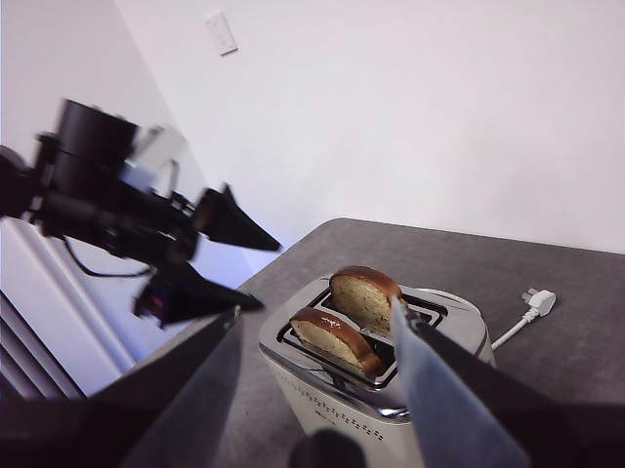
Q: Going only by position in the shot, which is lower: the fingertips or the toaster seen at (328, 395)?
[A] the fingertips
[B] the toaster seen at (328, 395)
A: [B] the toaster seen at (328, 395)
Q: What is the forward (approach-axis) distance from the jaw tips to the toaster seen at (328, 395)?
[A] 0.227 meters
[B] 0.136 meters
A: [A] 0.227 meters
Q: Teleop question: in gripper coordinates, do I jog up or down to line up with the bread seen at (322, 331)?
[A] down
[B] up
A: [A] down
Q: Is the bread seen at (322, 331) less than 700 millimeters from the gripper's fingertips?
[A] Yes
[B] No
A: [A] Yes
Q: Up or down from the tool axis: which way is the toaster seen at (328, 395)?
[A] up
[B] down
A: [B] down
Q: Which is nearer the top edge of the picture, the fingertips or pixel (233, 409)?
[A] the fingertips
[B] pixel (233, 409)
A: [A] the fingertips
